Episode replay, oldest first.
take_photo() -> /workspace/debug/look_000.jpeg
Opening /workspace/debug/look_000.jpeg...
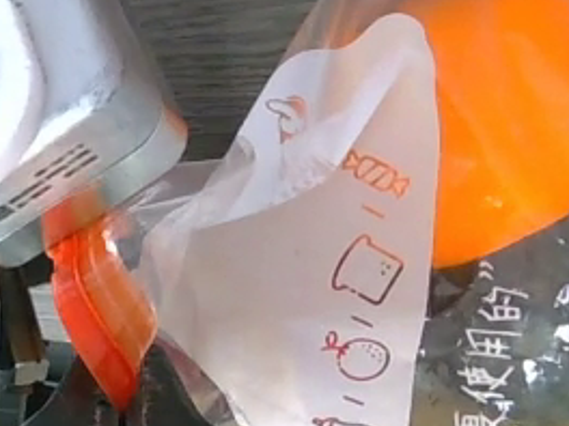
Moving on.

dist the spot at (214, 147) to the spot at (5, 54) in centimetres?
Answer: 16.7
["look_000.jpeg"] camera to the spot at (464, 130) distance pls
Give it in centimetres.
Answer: 18.0
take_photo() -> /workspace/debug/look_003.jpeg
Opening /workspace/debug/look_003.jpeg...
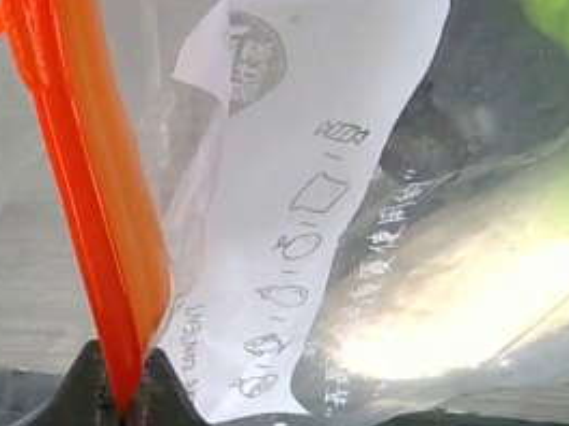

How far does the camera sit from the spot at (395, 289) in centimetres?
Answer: 32.1
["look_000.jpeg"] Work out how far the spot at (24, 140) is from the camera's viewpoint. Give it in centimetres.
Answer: 11.7
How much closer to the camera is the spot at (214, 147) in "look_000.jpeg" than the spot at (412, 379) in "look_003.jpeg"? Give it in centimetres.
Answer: 5.8
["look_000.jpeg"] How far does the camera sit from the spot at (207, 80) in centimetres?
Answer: 27.4
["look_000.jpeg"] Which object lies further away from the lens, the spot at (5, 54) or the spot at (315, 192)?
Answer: spot at (315, 192)
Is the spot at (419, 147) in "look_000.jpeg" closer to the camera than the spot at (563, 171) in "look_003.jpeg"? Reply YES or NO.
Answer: YES.
